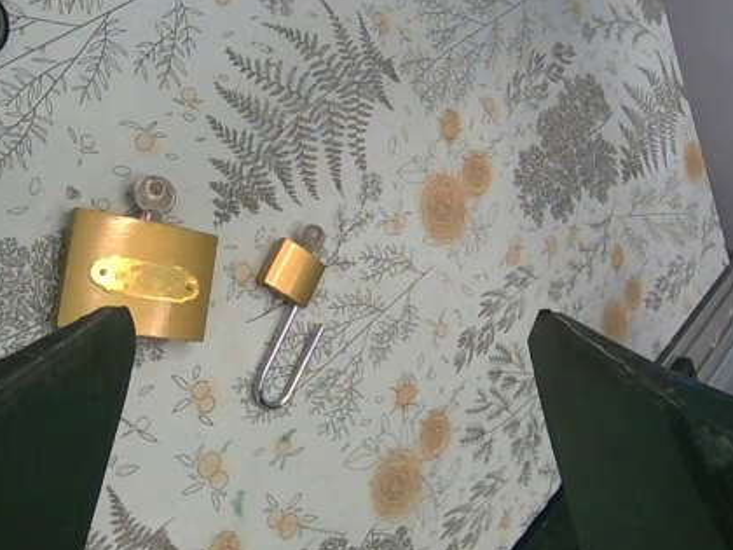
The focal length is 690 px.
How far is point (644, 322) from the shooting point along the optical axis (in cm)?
60.8

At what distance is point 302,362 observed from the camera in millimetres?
363

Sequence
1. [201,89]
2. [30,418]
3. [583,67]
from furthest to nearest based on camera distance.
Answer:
1. [583,67]
2. [201,89]
3. [30,418]

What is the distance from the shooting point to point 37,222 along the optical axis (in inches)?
10.97

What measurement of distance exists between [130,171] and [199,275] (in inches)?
2.22

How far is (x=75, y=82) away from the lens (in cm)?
28.9

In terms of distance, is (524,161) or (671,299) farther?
(671,299)

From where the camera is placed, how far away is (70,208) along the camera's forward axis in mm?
287

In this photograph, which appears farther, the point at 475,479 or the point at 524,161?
the point at 524,161

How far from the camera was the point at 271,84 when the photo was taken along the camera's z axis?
35.5 cm

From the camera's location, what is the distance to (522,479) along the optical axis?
1.616 feet

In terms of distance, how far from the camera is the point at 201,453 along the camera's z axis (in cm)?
32.9

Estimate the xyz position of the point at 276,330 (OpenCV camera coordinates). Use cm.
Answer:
(-4.7, 2.9, 35.7)

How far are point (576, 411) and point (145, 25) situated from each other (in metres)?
0.270

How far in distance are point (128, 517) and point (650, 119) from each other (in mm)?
541

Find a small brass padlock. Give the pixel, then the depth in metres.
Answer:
(292,276), 0.348 metres

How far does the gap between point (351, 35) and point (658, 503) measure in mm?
344

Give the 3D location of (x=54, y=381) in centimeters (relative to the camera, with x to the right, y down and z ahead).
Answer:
(-5.0, 1.7, 10.9)
